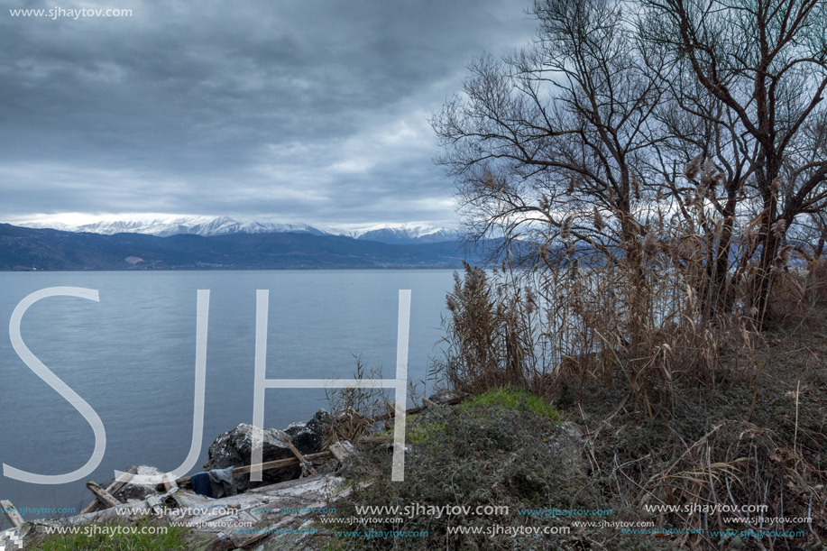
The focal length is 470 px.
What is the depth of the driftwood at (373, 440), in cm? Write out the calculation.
Edge pixels: (358, 440), (392, 440)
Real span ≈ 35.1 cm
Span in the image = 392 - 358 = 34 px
Depth = focal length * real span / span in the image = 470 * 35.1 / 34 = 485.2 cm
